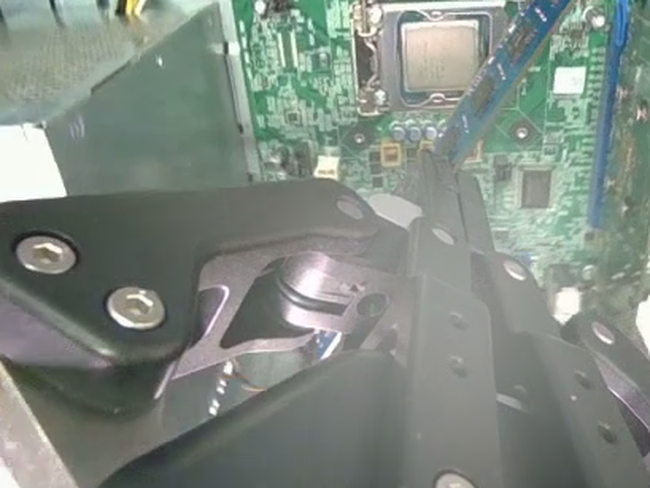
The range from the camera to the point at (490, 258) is 129 mm.
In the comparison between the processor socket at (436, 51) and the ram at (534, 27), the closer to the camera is the ram.
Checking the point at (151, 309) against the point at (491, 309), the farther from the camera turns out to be the point at (491, 309).
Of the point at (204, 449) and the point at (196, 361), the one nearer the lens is the point at (204, 449).
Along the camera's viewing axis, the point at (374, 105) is 281 mm out.
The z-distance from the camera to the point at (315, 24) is 269 mm.
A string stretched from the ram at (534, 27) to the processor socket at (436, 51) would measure 98 mm.
